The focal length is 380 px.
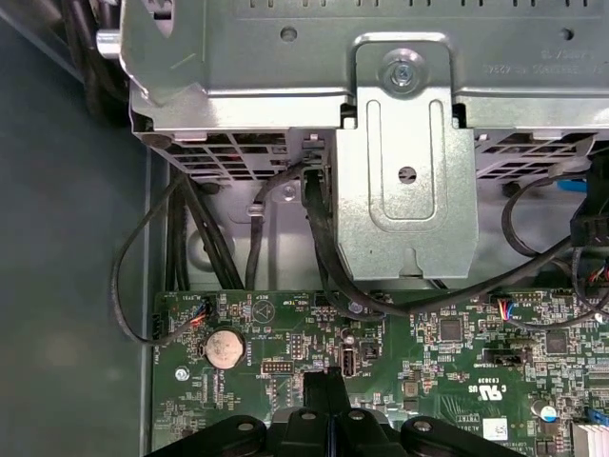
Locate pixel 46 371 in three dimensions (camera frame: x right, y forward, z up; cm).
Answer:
(-8.4, 12.2, -4.5)

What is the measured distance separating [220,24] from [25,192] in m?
0.09

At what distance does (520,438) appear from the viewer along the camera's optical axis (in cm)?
20.1

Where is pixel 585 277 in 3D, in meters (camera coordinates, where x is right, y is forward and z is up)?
(0.157, 0.207, -0.025)

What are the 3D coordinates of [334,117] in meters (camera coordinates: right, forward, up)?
(0.011, 0.134, 0.041)

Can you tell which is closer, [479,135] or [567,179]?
[479,135]

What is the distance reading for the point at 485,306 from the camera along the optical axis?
20.7 centimetres

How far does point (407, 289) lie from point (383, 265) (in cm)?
9.0

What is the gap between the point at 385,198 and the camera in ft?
0.42

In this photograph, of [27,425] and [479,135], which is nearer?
[27,425]

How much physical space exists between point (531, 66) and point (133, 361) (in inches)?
8.44

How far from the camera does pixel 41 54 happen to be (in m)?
0.12

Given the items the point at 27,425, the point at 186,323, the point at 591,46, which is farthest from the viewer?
the point at 186,323

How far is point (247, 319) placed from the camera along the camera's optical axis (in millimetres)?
207

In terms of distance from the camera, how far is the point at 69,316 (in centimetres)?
13.6

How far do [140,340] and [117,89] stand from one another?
0.364 feet

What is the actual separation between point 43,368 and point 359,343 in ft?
0.47

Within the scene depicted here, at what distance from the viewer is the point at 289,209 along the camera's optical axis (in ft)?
0.74

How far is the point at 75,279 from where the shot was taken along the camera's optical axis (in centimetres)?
14.0

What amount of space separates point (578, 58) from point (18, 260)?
19.6 cm

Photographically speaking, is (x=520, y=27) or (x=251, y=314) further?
(x=251, y=314)

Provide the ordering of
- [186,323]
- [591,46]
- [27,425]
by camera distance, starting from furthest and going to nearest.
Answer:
[186,323]
[591,46]
[27,425]

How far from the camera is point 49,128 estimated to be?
0.413 ft
